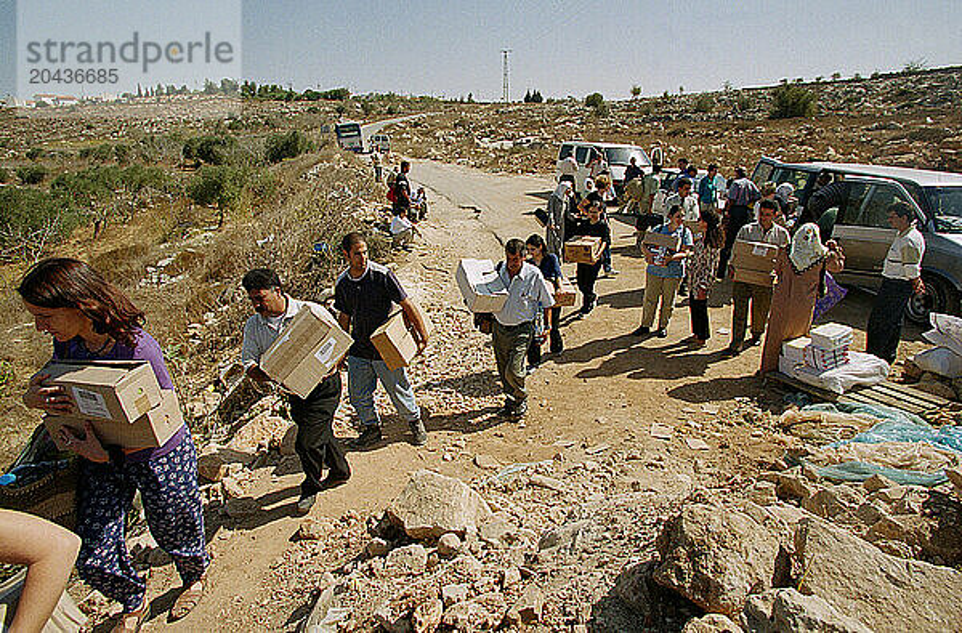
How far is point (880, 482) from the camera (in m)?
3.10
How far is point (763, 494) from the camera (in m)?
3.29
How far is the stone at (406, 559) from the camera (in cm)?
305.1
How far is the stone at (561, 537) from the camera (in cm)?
314.6
